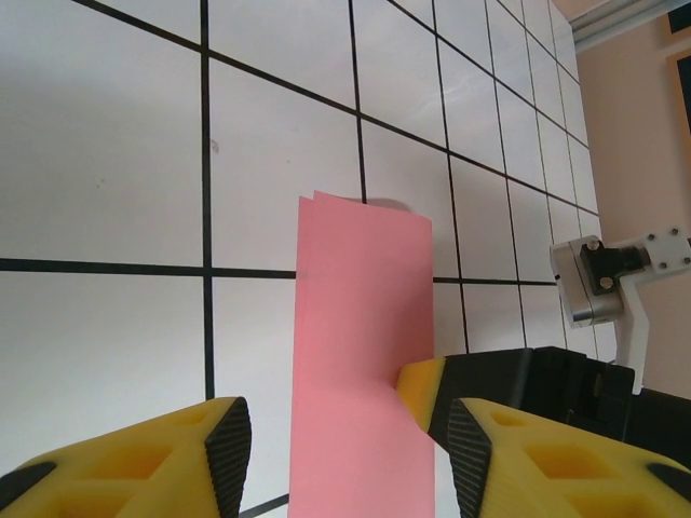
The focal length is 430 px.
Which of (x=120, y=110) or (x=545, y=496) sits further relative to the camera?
(x=120, y=110)

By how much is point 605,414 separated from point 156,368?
171mm

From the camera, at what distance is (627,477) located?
0.193 ft

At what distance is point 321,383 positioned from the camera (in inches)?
8.29

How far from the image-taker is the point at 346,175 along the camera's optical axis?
9.62 inches

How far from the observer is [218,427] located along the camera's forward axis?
0.07 metres

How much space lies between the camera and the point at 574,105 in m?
0.60

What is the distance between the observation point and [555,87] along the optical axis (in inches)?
21.38

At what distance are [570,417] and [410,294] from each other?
12.0 cm

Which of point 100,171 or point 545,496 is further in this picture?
point 100,171

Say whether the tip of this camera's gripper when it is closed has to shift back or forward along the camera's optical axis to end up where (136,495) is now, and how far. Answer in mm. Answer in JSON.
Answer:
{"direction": "back", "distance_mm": 38}

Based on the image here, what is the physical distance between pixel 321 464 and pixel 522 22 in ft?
1.70

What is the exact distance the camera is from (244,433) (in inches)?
3.57

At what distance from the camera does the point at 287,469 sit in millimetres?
190

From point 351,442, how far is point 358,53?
23.0cm

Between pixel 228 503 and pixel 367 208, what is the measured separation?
0.632 ft

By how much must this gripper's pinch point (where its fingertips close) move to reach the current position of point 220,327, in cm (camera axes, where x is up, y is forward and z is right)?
(0.7, 8.4, -5.2)

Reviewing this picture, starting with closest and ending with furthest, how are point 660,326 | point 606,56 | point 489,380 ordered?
point 489,380, point 660,326, point 606,56

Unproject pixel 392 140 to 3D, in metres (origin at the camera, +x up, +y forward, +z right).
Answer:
(0.079, 0.280, 0.032)

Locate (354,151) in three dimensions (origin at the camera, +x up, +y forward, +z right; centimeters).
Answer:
(6.5, 25.2, 0.7)

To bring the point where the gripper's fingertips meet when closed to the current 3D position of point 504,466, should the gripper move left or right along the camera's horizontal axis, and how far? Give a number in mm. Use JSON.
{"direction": "right", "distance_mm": 23}

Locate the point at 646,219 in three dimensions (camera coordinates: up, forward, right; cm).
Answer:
(6.1, 61.7, 44.1)

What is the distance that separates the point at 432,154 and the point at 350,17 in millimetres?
107

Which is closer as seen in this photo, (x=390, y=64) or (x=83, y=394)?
(x=83, y=394)

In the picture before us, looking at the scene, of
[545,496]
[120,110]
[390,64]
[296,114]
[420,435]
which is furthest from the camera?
[390,64]

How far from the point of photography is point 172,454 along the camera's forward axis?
0.07 meters

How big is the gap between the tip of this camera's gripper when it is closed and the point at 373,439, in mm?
150
